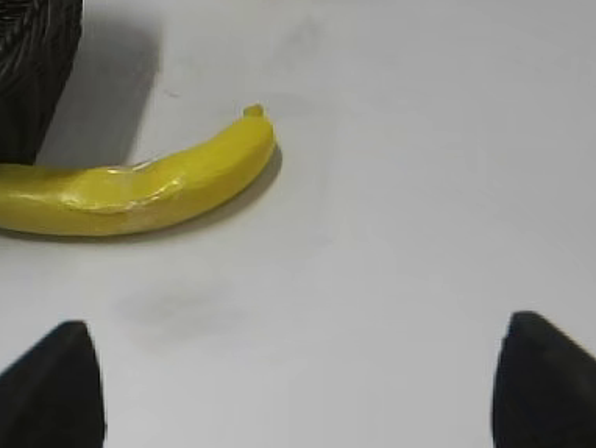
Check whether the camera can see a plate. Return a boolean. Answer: False
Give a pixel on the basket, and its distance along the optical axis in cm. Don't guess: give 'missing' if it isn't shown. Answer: [11, 110], 38.4 centimeters
